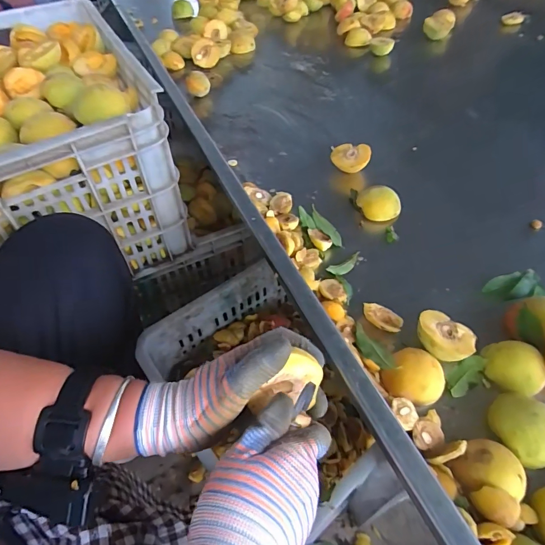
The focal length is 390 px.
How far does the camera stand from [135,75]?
555 mm

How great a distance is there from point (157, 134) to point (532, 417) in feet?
1.711

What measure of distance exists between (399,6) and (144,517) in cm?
132.6

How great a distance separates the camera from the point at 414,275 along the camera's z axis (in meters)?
0.496

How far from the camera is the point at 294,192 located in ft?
2.017

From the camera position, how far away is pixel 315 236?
0.521 meters

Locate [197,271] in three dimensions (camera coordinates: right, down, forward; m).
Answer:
(-0.154, -0.002, 0.793)

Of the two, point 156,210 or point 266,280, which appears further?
point 266,280

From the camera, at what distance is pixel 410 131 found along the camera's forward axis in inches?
27.94

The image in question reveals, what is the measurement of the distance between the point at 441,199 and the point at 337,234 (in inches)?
7.29

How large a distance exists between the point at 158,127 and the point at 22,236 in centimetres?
21.3

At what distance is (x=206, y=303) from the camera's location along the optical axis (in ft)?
2.092

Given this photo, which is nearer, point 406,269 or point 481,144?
point 406,269

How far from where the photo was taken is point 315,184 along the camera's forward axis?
24.34 inches

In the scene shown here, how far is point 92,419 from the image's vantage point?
29.5 centimetres

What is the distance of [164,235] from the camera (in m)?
0.624

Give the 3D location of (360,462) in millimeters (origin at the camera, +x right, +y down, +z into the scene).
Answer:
(109, 235, 477)

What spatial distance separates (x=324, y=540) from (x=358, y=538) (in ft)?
0.184

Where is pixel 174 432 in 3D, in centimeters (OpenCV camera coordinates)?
(-7.5, 12.3, 29.7)

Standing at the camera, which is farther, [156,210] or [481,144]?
[481,144]

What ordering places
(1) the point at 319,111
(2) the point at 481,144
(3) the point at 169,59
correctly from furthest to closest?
(3) the point at 169,59
(1) the point at 319,111
(2) the point at 481,144

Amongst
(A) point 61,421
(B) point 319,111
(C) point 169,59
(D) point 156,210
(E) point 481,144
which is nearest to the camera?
(A) point 61,421

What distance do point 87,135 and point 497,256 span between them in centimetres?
53.3
